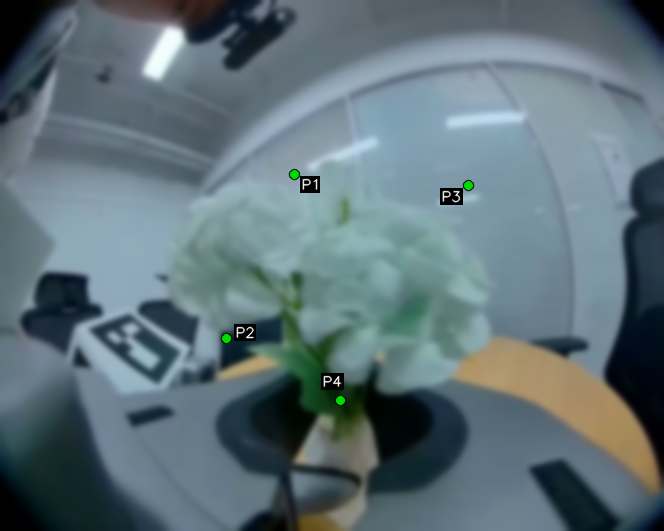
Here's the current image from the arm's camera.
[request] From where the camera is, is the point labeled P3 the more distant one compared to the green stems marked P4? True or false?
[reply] true
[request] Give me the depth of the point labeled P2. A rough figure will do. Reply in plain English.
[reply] From the lens, the point labeled P2 is about 1067 mm away.
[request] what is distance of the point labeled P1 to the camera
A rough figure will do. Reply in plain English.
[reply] The depth of the point labeled P1 is 1272 mm.
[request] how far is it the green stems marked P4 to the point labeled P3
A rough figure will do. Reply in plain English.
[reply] A string stretched from the green stems marked P4 to the point labeled P3 would measure 1047 mm.
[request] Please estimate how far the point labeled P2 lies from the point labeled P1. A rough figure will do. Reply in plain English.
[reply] Measured in 3D, the distance from the point labeled P2 to the point labeled P1 is 1298 mm.
